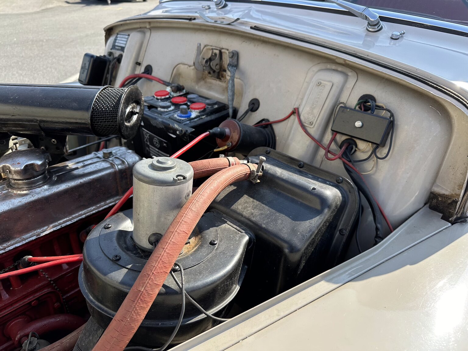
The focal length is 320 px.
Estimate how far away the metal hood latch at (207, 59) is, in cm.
81.5
